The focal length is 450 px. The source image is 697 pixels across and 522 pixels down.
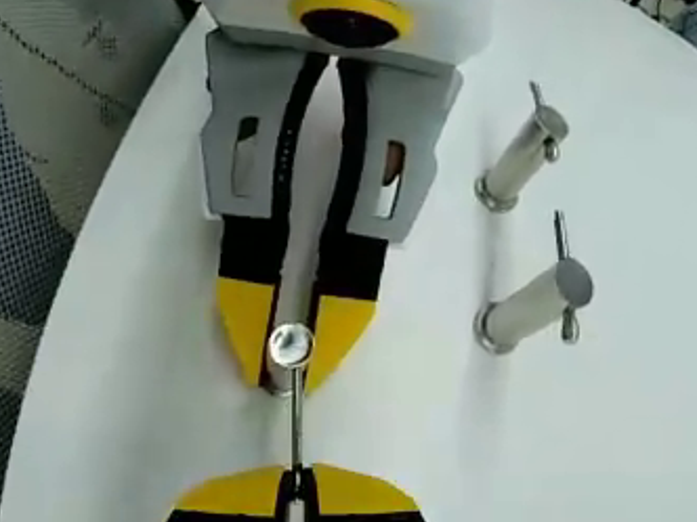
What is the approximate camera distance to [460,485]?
0.17 meters

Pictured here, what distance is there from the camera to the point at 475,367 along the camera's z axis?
195 millimetres

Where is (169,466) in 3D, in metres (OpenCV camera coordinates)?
(-0.070, 0.083, 0.154)

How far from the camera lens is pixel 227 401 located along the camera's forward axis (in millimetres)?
170

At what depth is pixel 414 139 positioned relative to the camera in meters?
0.14

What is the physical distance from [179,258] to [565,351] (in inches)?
7.70

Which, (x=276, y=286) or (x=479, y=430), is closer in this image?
(x=276, y=286)

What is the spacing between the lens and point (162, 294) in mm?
184

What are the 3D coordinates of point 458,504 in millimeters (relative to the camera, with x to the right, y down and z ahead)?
(51, 104, 169)

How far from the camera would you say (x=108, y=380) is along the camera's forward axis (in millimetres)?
163

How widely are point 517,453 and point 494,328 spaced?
6.0 cm

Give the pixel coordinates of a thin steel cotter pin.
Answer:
(294,426)

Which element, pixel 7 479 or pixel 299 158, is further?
pixel 299 158

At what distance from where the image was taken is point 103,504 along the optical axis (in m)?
0.14

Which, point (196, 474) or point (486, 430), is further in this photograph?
point (486, 430)

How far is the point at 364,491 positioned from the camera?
3.72 inches

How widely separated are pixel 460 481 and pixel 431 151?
0.14 meters

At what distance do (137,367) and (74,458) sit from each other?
0.05 m
